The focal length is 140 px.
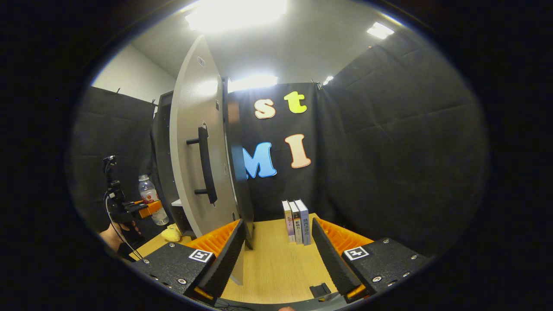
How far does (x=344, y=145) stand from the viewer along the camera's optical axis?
838 millimetres

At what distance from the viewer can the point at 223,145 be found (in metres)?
0.49

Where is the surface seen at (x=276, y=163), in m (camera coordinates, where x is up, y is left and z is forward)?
(-0.044, 0.008, 1.008)

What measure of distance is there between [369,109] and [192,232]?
3.997ft

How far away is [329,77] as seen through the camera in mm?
2116

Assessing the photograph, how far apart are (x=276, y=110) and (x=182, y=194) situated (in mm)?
1044

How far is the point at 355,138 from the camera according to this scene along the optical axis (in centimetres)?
73.8

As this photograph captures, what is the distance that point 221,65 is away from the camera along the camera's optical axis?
1605 millimetres

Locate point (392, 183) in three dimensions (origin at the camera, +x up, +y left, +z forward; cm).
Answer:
(-14.0, -56.4, 49.0)

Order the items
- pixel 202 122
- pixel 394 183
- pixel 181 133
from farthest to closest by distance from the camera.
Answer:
pixel 394 183 → pixel 202 122 → pixel 181 133

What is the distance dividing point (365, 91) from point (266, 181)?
957 millimetres

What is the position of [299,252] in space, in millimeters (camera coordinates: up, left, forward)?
(-510, -103, 512)

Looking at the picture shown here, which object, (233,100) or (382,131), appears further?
(233,100)

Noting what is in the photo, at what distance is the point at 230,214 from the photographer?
0.42m

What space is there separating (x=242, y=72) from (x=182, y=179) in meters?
2.53

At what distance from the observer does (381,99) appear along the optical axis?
0.49m

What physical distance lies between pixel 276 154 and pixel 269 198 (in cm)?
38.2

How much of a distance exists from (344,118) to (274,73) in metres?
1.97

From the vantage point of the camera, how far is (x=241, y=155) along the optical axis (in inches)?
29.08

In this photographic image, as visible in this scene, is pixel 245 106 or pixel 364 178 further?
pixel 245 106

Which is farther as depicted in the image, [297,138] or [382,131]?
[297,138]

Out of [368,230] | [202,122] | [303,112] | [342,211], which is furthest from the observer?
[303,112]

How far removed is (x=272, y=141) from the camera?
1.03m
